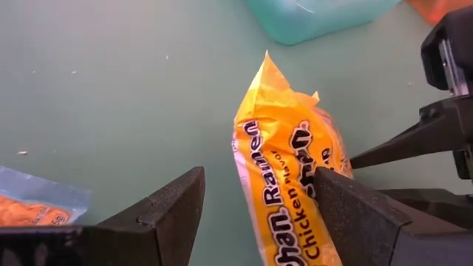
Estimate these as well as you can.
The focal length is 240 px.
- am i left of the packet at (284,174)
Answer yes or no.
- Yes.
